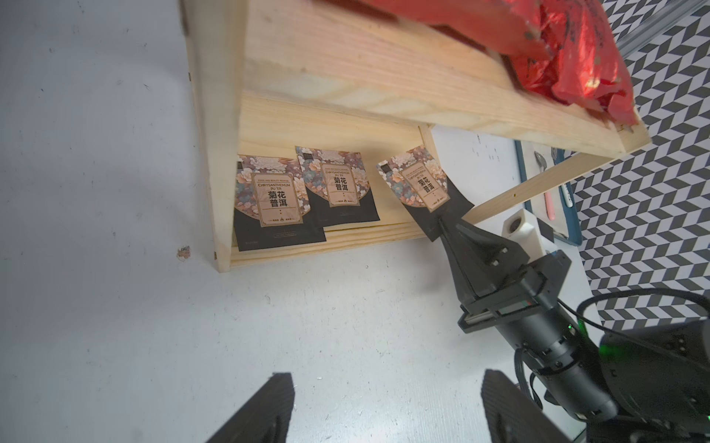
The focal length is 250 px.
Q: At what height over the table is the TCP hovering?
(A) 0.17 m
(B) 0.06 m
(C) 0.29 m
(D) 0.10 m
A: A
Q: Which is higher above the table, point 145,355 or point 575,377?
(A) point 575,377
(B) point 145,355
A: A
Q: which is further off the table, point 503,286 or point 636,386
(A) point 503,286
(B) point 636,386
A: B
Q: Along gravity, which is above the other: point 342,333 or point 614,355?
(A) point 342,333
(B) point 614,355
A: B
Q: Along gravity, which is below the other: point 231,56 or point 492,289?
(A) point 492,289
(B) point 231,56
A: A
